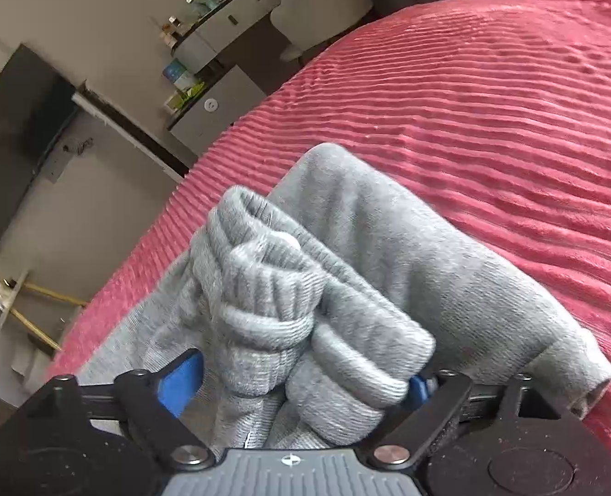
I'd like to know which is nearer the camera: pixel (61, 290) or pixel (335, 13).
pixel (335, 13)
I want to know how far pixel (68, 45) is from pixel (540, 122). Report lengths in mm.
1939 mm
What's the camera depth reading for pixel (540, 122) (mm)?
184 mm
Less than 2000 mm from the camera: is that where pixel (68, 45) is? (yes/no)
yes
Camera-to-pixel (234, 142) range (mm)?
540 mm
